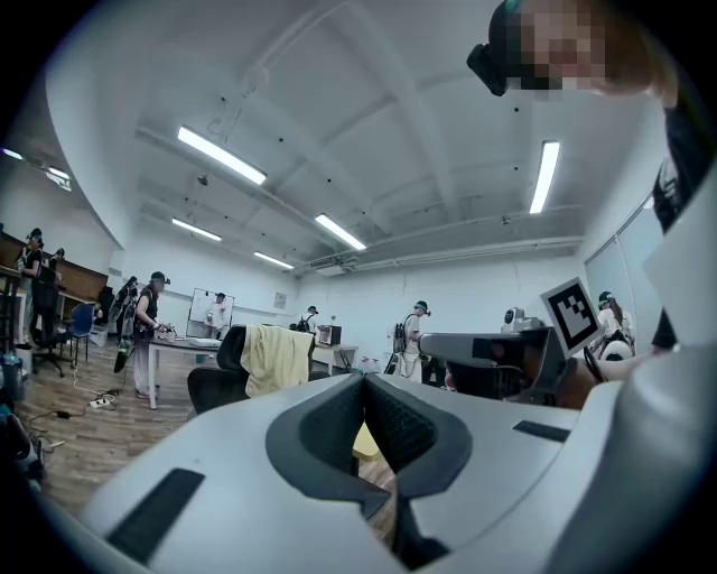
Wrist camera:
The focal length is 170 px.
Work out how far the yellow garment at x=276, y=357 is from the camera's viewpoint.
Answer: 43 cm
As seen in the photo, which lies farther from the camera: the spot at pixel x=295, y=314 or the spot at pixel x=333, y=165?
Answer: The spot at pixel x=295, y=314
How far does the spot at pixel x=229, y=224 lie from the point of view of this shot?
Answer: 378 cm
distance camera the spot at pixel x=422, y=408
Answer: 6 cm
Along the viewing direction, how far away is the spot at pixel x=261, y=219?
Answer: 377 cm
